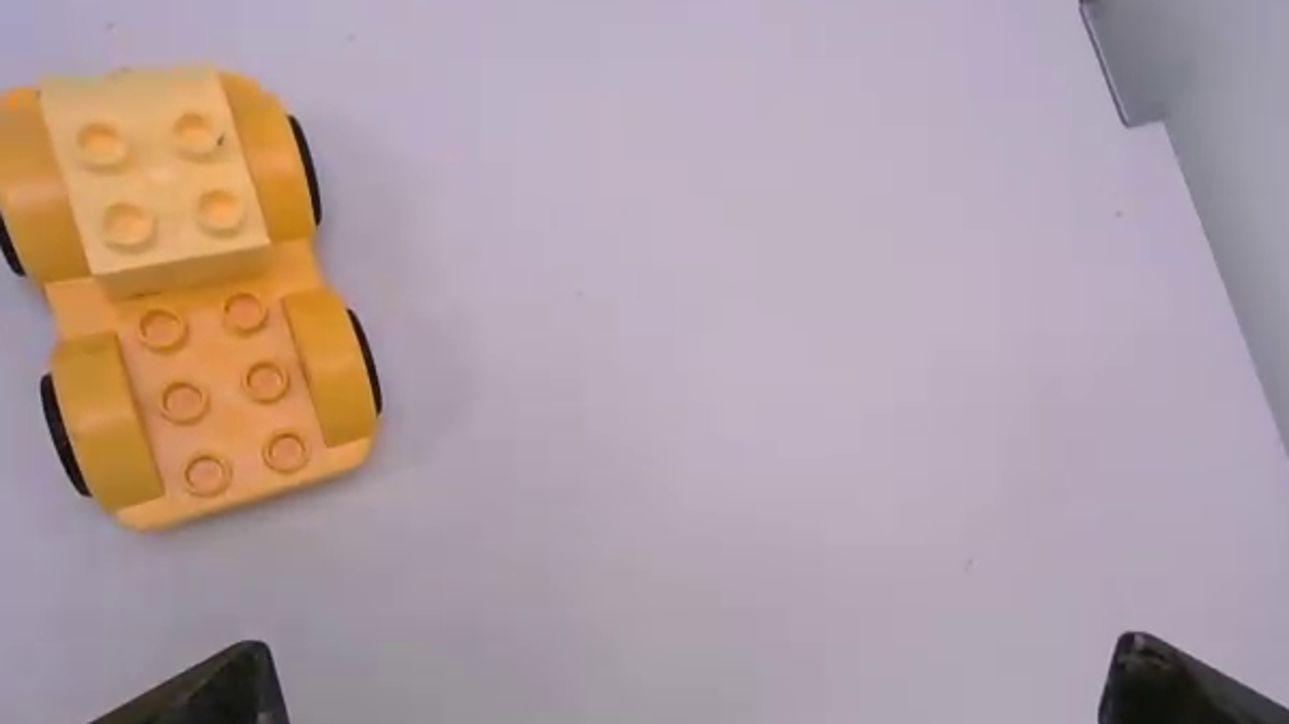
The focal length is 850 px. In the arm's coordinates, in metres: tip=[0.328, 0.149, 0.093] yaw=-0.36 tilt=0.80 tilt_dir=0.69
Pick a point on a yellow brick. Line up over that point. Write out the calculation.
Yellow brick: at (164, 175)
Going straight down, the gripper lands at: (454, 622)
Offset right in the image ≈ -0.069 m
Offset up in the image ≈ 0.089 m
Image right, in the arm's axes = (cos(yaw), sin(yaw)) = (cos(-0.36), sin(-0.36)) = (0.936, -0.352)
Image up, in the arm's axes = (-sin(yaw), cos(yaw)) = (0.352, 0.936)
Move = offset right × image right + offset up × image up = -0.069 × (0.936, -0.352) + 0.089 × (0.352, 0.936) = (-0.033, 0.108) m
Target = tip + move = (0.328, 0.149) + (-0.033, 0.108) = (0.295, 0.257) m
Length of the move = √((-0.033)² + 0.108²) = 0.113 m
Lined up before moving (within 0.02 m)? 0.113 ≥ 0.02, so no
